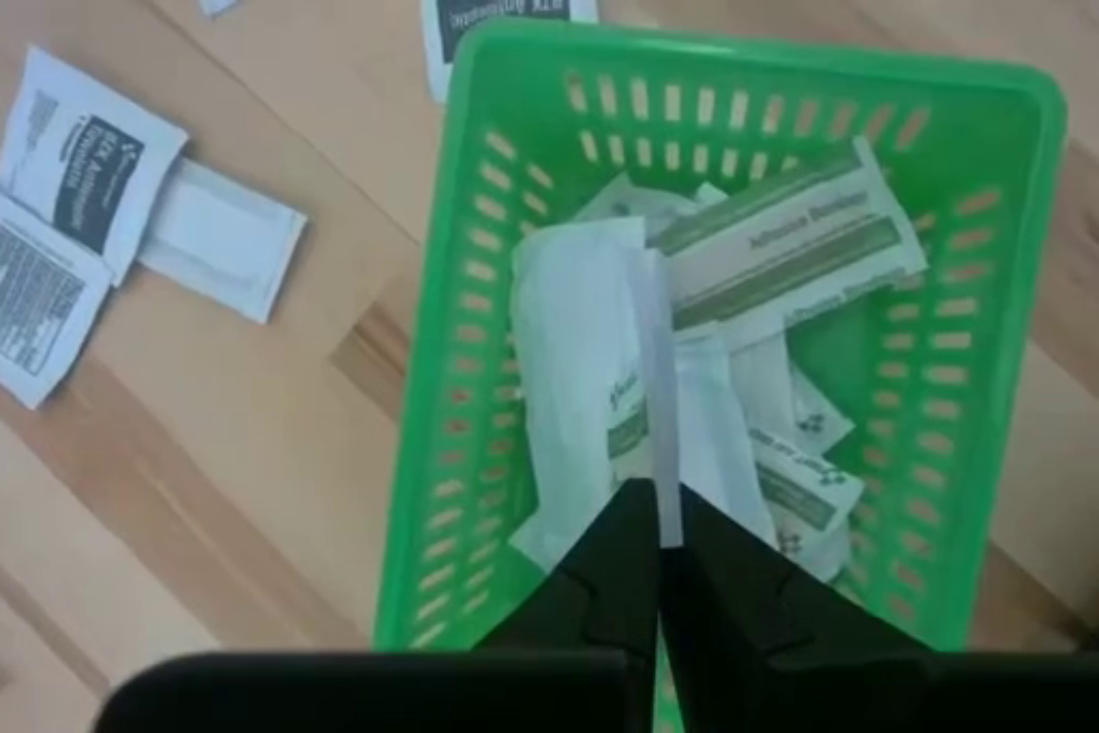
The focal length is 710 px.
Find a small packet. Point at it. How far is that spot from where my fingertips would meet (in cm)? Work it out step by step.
Where the fingertips would meet: at (674, 504), depth ≈ 10.9 cm
Small packet: at (91, 151), depth ≈ 20.9 cm
Ahead = object depth - fingertip depth = 20.9 - 10.9 = 10.0 cm
Right of the fingertips ≈ -16.5 cm
Down from the fingertips ≈ -8.8 cm
Total distance = √(ahead² + right² + down²) = √(10.0² + (-16.5)² + (-8.8)²) = 21.2 cm
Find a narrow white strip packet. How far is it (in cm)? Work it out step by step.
Pixel: (226, 232)
Opposite edges: (197, 291), (247, 188)
Span in the image = √((247 - 197)² + (291 - 188)²) = 114 px
Actual span ≈ 3.4 cm
Depth = focal length · actual span / span in the image = 710 · 3.4 / 114 = 21.2 cm
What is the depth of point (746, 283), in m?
0.162
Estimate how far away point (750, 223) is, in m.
0.160
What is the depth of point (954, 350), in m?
0.143
